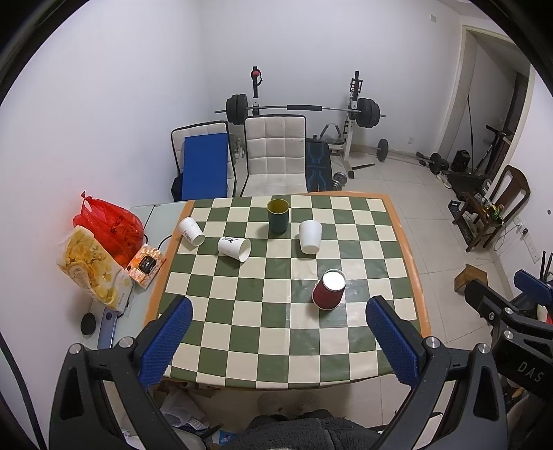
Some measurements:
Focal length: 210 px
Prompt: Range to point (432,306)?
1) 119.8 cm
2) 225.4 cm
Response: 1) 119.8 cm

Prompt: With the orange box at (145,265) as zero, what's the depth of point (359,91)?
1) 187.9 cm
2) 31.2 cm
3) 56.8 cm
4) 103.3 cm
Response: 4) 103.3 cm

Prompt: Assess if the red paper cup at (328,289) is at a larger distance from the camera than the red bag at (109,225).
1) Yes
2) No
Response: 2) No

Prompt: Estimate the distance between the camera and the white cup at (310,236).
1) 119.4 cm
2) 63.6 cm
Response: 2) 63.6 cm

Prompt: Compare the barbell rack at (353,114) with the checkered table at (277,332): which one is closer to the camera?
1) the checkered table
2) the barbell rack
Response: 1) the checkered table

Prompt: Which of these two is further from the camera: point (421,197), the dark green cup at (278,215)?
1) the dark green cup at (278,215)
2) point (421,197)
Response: 2) point (421,197)

